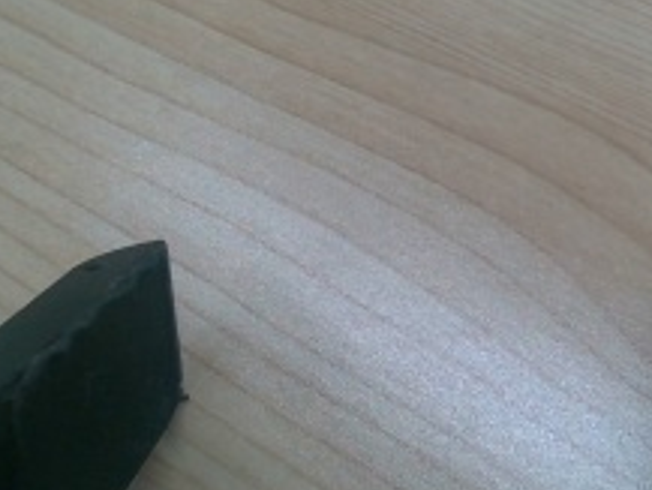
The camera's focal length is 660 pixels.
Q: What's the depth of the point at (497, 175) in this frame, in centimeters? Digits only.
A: 11.3
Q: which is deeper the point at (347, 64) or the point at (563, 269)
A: point at (347, 64)
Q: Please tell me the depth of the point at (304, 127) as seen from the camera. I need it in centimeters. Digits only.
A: 12.2
